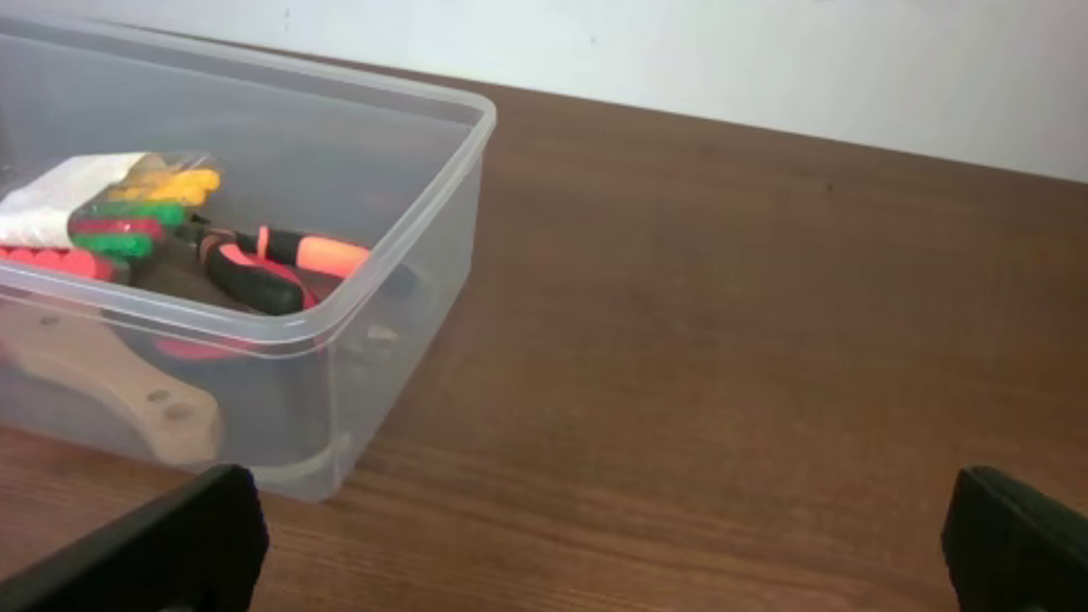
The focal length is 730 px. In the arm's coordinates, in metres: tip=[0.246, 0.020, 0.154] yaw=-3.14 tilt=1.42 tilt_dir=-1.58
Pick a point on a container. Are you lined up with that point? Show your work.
Container: at (153, 375)
Spot straight below the gripper: below the picture
Offset right in the picture ≈ -0.136 m
Offset up in the picture ≈ 0.111 m
Picture right, in the arm's axes = (cos(yaw), sin(yaw)) = (cos(-3.14), sin(-3.14)) = (-1.000, -0.002)
Picture up, in the arm's axes = (-sin(yaw), cos(yaw)) = (0.002, -1.000)
Move = offset right · picture right + offset up · picture up = -0.136 · (-1.000, -0.002) + 0.111 · (0.002, -1.000) = (0.136, -0.111) m
Goal = tip + move = (0.246, 0.020) + (0.136, -0.111) = (0.382, -0.091) m
Length of the move = √(0.136² + (-0.111)²) = 0.176 m
Lined up (within 0.02 m)? 0.176 ≥ 0.02, so no
